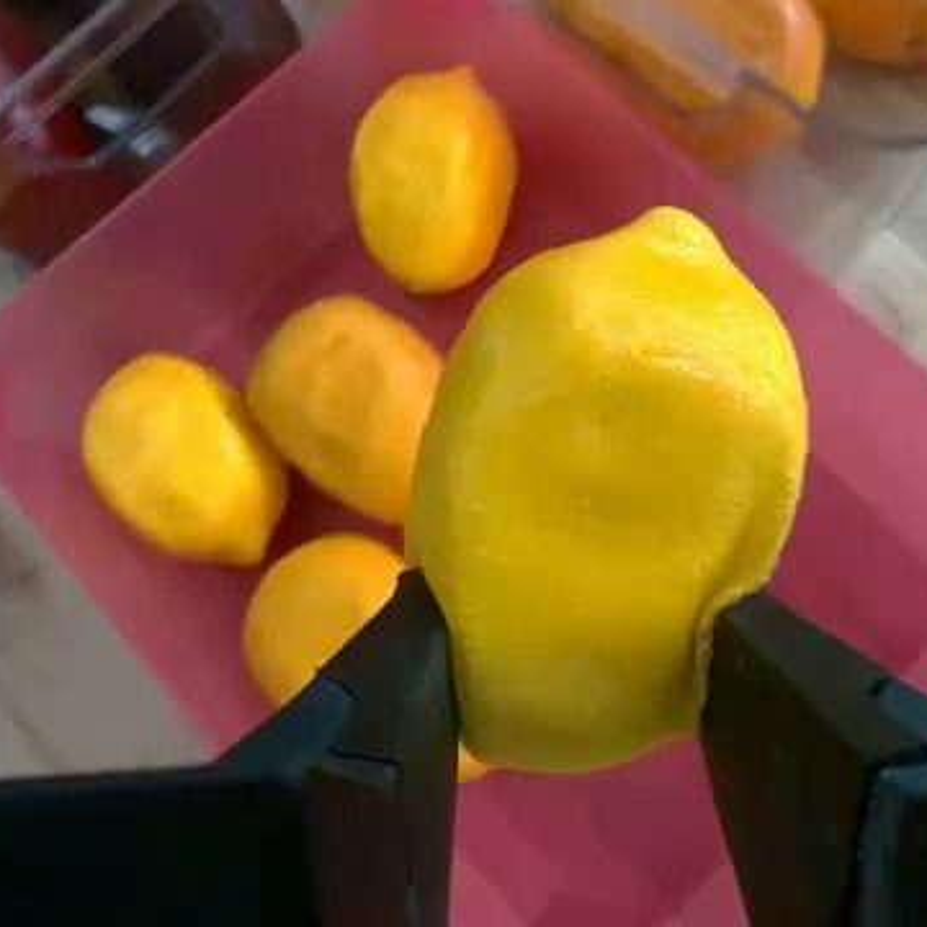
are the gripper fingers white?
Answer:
no, they're black
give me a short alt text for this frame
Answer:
Gripper holding a lemon above a pink bin
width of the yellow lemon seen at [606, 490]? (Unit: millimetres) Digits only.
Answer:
44
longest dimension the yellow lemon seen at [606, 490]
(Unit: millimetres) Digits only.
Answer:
69
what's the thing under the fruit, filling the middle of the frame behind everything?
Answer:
a pinkish-red bin or tray
